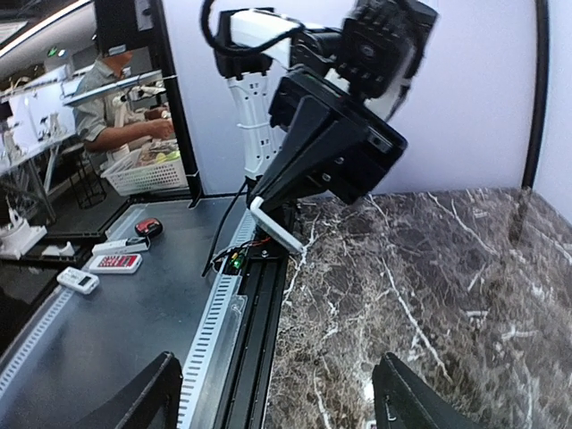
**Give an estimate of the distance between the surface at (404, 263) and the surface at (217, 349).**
14.1 in

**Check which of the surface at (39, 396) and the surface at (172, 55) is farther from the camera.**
the surface at (172, 55)

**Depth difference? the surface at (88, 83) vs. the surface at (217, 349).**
25.7 in

